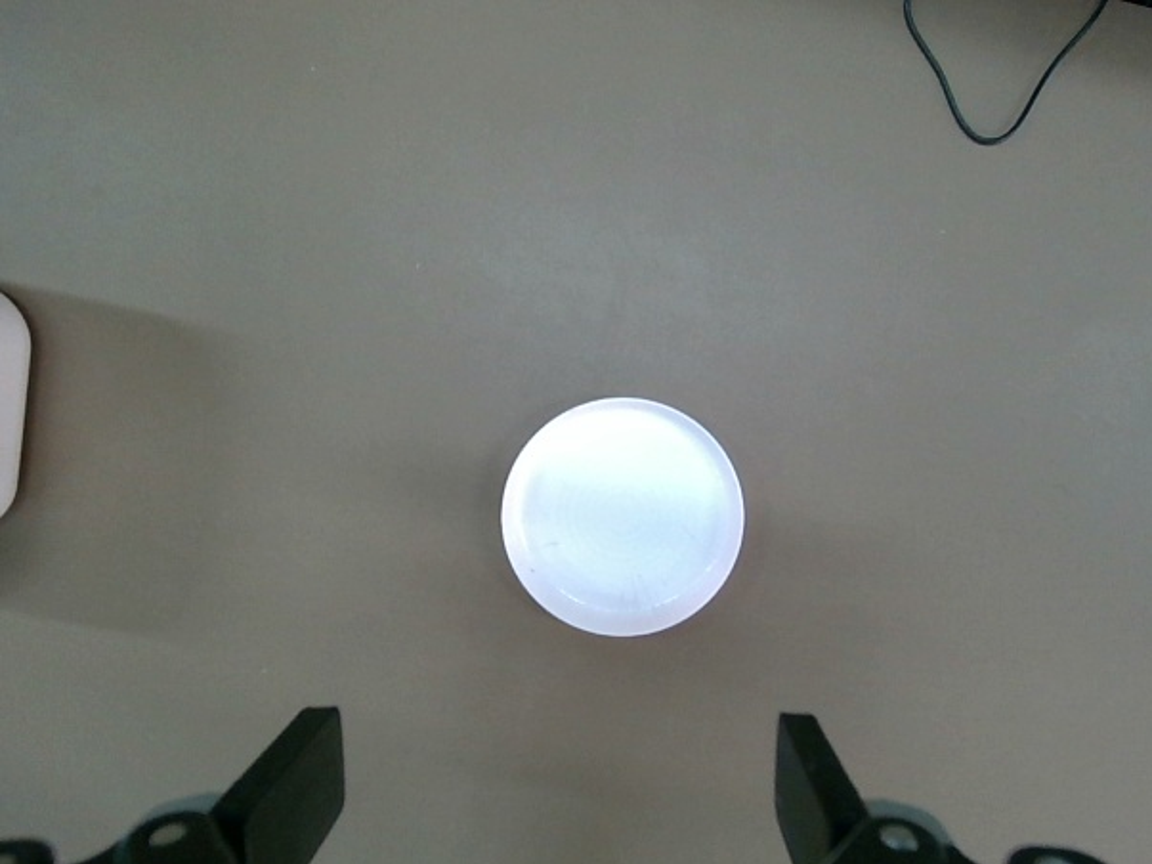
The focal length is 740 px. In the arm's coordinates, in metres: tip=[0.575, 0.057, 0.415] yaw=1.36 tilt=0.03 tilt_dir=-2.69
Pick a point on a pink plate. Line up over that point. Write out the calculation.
Pink plate: at (621, 515)
Spot straight below the gripper: (606, 490)
Gap right in the picture ≈ 0.011 m
Gap up in the picture ≈ -0.019 m
Picture right, in the arm's axes = (cos(yaw), sin(yaw)) = (cos(1.36), sin(1.36)) = (0.209, 0.978)
Picture up, in the arm's axes = (-sin(yaw), cos(yaw)) = (-0.978, 0.209)
Move = gap right × picture right + gap up × picture up = 0.011 × (0.209, 0.978) + (-0.019) × (-0.978, 0.209) = (0.021, 0.007) m
New position = tip + move = (0.575, 0.057) + (0.021, 0.007) = (0.596, 0.064) m
Distance to move = √(0.021² + 0.007²) = 0.022 m
Lined up already (within 0.02 m)? 0.022 ≥ 0.02, so no
